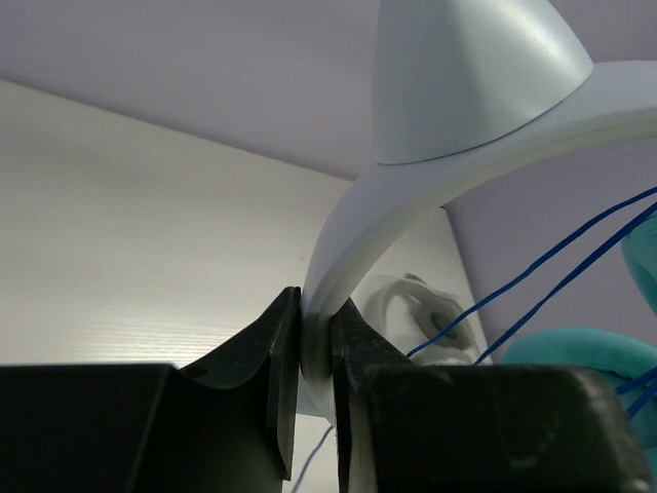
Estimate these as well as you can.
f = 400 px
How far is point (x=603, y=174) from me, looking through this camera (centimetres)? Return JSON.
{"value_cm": 73.3}

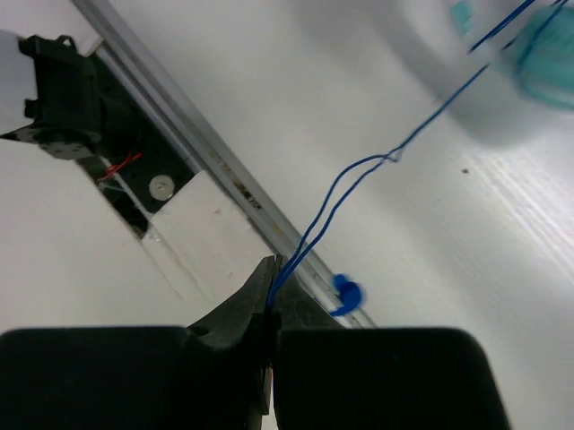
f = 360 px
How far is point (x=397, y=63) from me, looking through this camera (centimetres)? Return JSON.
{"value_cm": 34.3}

